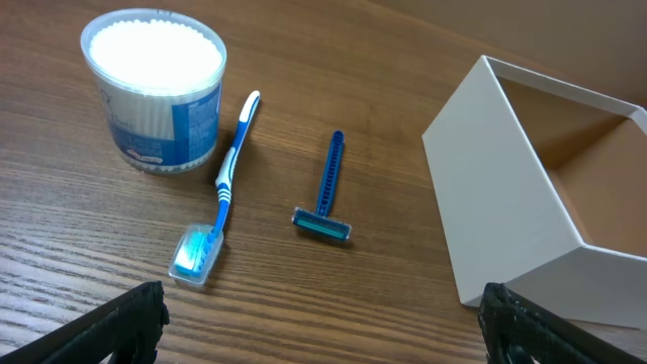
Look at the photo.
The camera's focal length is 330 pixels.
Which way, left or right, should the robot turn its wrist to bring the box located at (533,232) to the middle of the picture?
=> right
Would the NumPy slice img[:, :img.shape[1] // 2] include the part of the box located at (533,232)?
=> no
